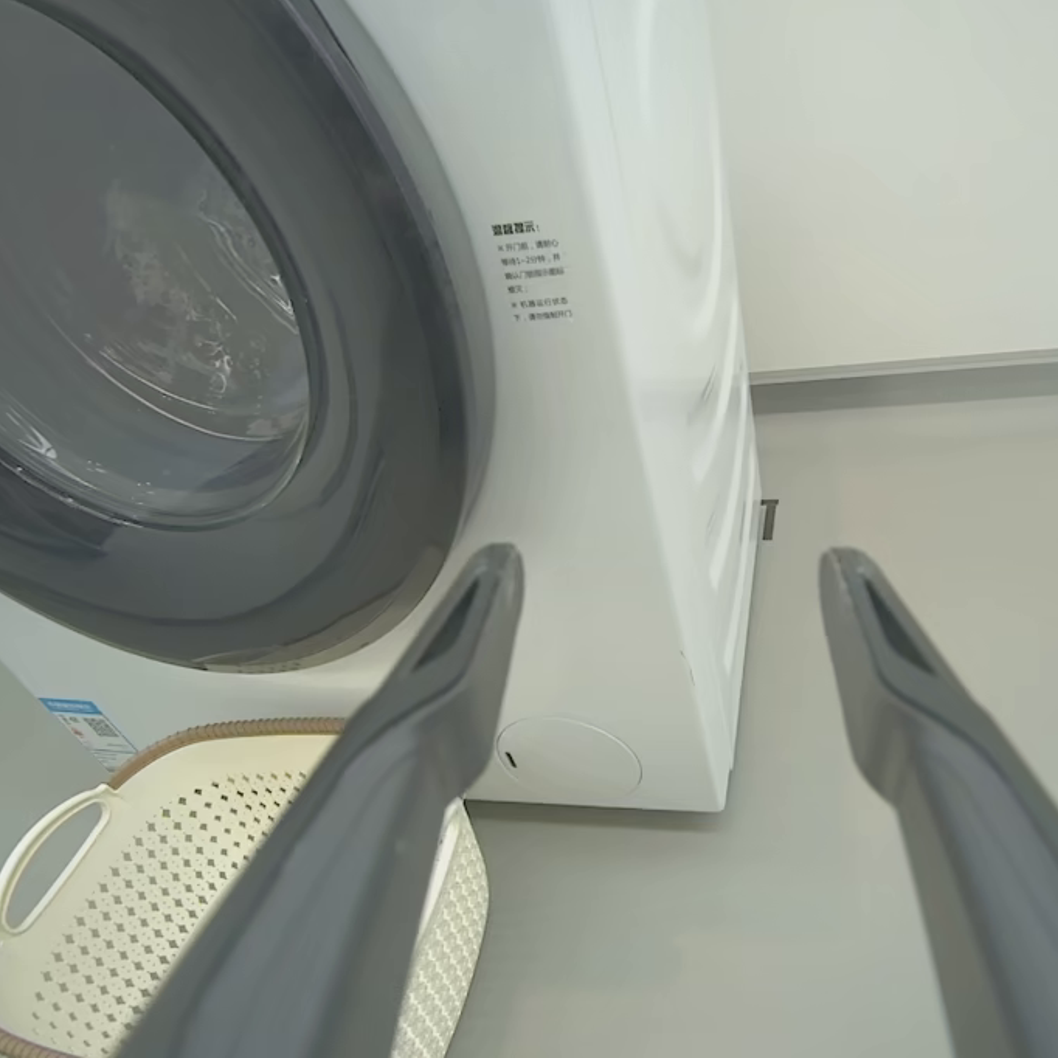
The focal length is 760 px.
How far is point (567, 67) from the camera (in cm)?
29.0
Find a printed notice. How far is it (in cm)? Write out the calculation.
Pixel: (528, 253)
Endpoints: (523, 220), (540, 321)
Span in pixels = sqrt((540 - 523)^2 + (321 - 220)^2) = 102 px
True span: about 4.4 cm
Depth = focal length * true span / span in pixels = 760 * 4.4 / 102 = 32.8 cm
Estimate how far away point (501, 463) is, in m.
0.396
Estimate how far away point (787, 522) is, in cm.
86.8
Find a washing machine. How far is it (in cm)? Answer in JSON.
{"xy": [31, 292], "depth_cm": 42.6}
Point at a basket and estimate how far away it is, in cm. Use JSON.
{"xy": [65, 967], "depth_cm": 47.2}
